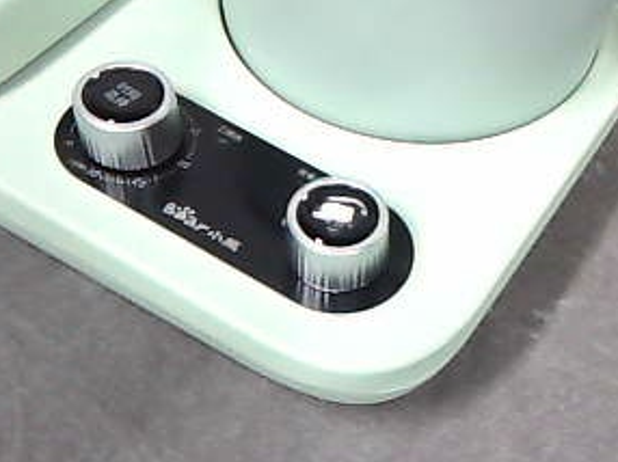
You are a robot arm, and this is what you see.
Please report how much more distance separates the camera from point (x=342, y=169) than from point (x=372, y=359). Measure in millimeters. 49 mm
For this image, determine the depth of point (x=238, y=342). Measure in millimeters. 317 mm
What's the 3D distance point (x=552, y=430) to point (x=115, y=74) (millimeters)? 198 mm
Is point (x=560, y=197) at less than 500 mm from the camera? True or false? true
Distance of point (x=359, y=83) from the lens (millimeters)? 343 mm
